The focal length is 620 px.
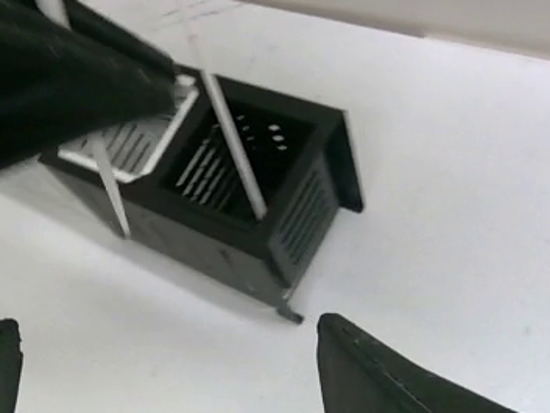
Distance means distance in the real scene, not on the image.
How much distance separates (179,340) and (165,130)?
6.67 inches

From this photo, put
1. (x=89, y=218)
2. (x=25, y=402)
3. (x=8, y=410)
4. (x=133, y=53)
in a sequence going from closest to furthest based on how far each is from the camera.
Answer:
1. (x=8, y=410)
2. (x=133, y=53)
3. (x=25, y=402)
4. (x=89, y=218)

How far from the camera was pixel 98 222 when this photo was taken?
0.550 metres

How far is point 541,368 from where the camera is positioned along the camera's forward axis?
41.5 centimetres

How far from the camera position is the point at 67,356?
49.3 centimetres

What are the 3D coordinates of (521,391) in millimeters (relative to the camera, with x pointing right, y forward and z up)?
(157, 411, -120)

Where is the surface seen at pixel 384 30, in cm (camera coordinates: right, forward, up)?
(9.5, 57.8, 15.6)

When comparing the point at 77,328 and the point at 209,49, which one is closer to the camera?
the point at 77,328

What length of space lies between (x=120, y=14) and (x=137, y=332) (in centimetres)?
36.6

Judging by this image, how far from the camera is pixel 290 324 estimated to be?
18.30 inches

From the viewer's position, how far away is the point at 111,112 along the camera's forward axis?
0.198 metres

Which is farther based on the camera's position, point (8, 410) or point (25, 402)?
point (25, 402)

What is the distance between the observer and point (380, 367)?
108mm

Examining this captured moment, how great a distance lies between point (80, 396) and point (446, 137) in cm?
35.8

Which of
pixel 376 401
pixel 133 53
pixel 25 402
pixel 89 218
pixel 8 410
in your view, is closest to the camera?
pixel 376 401

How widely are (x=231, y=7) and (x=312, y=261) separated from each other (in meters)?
0.295

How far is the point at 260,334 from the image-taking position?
0.466 m

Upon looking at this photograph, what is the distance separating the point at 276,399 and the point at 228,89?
0.724ft

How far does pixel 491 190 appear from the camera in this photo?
481mm

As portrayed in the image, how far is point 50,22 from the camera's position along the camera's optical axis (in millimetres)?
181

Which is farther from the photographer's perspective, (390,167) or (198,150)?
(390,167)

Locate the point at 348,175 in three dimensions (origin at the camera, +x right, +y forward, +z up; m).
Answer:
(0.050, 0.449, 0.021)

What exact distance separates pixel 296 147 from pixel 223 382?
18.2 cm
